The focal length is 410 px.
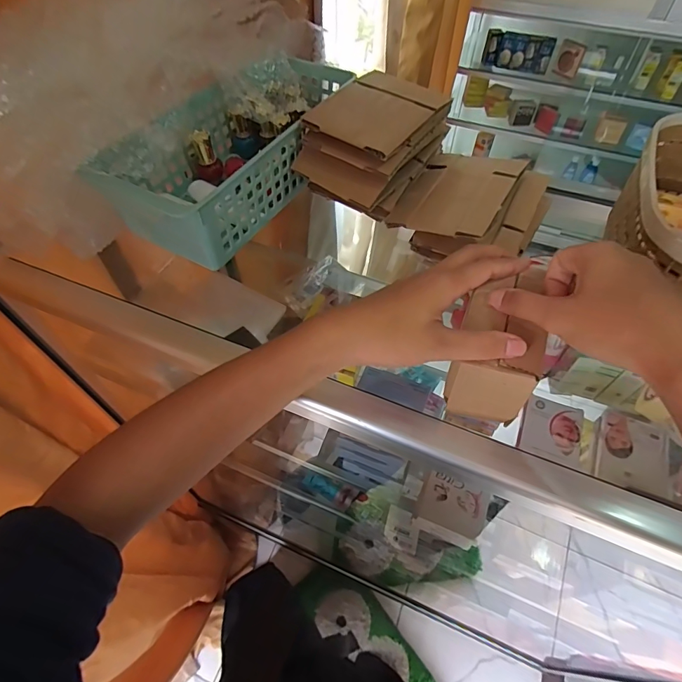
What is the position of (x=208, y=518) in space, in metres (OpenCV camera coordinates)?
(-0.365, 0.489, 1.140)

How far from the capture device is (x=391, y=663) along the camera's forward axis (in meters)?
1.013

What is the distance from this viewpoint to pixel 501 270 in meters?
0.293

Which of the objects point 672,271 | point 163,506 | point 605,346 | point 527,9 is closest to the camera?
point 605,346

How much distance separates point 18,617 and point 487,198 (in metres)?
0.463

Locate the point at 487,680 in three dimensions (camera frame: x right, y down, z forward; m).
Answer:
(0.365, 0.842, 1.030)

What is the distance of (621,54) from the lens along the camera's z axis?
138.4 centimetres

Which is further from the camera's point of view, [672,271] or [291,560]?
[291,560]

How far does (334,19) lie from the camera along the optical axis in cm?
112.0

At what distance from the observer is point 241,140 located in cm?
51.4

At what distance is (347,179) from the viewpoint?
0.410m

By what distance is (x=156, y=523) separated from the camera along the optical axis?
0.857 metres

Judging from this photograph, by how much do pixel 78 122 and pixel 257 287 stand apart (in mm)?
507

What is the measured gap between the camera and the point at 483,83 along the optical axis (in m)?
1.694

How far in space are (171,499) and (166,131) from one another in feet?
1.202

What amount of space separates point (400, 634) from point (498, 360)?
1113mm

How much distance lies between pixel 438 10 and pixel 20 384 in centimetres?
110.0

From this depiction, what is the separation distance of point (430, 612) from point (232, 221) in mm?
1123

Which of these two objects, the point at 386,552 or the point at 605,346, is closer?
the point at 605,346

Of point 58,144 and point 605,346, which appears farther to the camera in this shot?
point 58,144

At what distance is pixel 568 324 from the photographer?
0.768 ft

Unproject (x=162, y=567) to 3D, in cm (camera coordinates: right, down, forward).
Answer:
(-34.9, 44.3, 81.0)

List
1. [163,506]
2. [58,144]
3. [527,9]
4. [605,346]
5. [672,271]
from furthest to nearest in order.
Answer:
[527,9]
[58,144]
[672,271]
[163,506]
[605,346]
